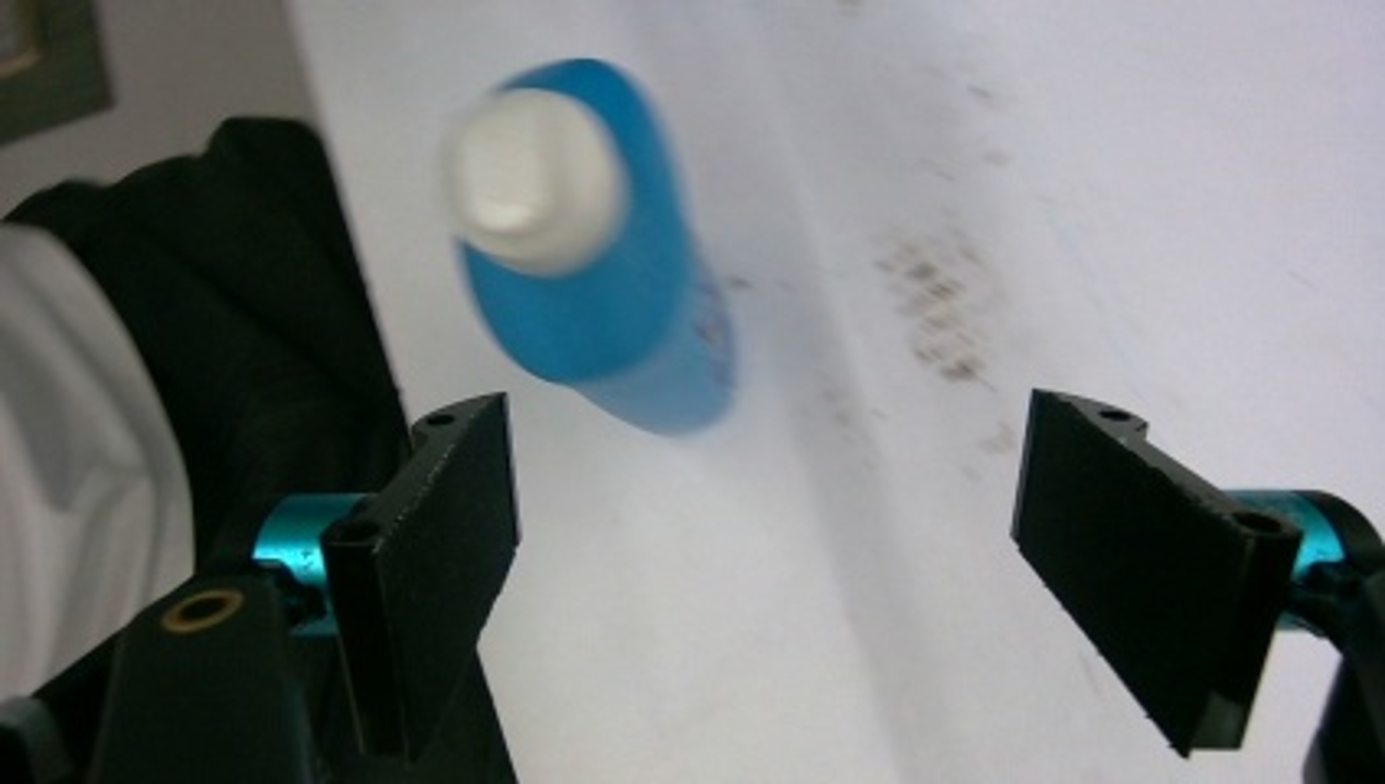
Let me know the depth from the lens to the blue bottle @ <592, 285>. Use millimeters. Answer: The blue bottle @ <592, 285> sits about 146 millimeters away.
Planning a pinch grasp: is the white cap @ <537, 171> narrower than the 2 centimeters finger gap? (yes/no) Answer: No.
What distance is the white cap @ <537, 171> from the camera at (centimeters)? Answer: Estimated at 12.4 centimeters.
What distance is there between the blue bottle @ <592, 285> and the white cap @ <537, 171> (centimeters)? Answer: About 2.8 centimeters.
